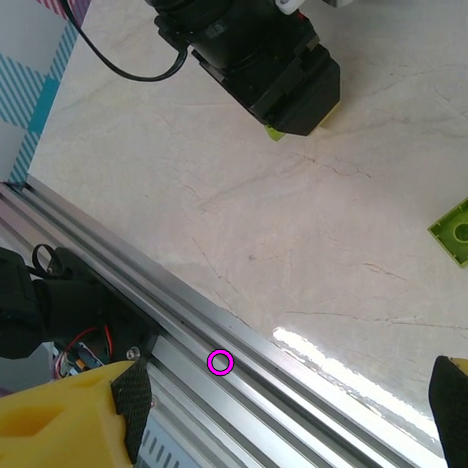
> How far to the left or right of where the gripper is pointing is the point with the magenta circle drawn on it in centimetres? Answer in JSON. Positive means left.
{"left_cm": 5.8}
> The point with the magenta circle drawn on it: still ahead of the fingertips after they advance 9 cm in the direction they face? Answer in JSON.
{"answer": true}
